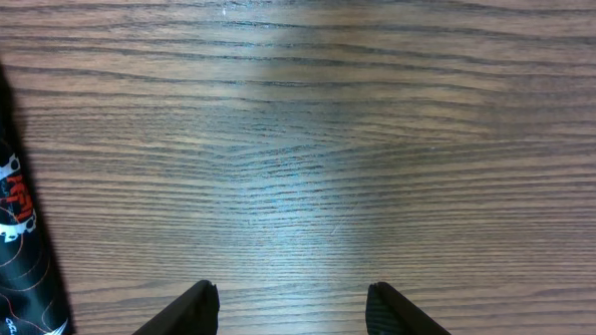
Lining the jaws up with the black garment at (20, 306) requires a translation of 16.4 cm to the left and 8.0 cm down.
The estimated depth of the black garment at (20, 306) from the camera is 19.5 cm.
